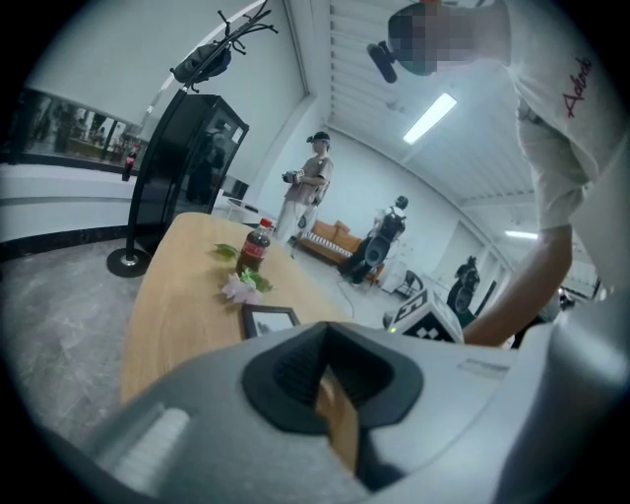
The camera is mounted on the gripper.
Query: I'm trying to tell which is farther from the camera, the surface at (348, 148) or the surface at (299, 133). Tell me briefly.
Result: The surface at (348, 148) sits farther back.
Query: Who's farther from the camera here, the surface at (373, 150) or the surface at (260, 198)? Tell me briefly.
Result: Probably the surface at (373, 150).
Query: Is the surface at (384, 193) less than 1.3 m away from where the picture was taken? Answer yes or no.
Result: no
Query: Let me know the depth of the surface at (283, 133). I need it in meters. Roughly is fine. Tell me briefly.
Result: Approximately 2.0 m.
